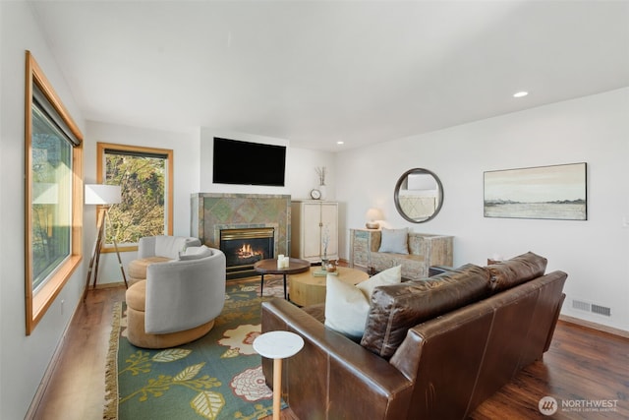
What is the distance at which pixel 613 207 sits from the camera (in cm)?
314

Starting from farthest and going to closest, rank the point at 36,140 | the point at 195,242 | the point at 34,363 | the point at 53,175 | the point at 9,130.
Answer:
the point at 195,242 > the point at 53,175 > the point at 36,140 > the point at 34,363 > the point at 9,130

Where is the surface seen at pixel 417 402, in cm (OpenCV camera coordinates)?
(43, 81, 123)

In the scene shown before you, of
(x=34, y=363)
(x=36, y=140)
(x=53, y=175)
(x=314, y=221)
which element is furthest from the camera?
(x=314, y=221)

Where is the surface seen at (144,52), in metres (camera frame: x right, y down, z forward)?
(-1.40, -1.30, 2.42)

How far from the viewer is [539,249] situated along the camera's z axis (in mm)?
3682

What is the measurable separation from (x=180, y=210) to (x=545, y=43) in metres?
5.19

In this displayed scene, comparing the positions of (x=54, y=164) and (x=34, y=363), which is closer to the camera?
(x=34, y=363)

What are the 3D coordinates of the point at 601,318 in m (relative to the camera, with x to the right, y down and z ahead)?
(3.13, 1.18, 3.18)

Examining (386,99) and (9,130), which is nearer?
(9,130)

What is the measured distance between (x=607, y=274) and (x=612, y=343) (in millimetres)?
742

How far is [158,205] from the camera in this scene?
5020 millimetres

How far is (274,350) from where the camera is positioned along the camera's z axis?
1357 millimetres

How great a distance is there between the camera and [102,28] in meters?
2.10

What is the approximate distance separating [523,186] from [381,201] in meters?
2.48

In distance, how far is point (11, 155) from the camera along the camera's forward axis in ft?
5.16

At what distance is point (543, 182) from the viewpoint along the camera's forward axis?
11.9 ft

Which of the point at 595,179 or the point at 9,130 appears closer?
the point at 9,130

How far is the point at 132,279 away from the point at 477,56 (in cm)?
477

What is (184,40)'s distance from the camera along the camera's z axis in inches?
88.4

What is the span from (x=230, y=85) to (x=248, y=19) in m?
1.17

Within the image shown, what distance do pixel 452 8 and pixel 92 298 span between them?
507cm

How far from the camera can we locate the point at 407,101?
11.6 feet
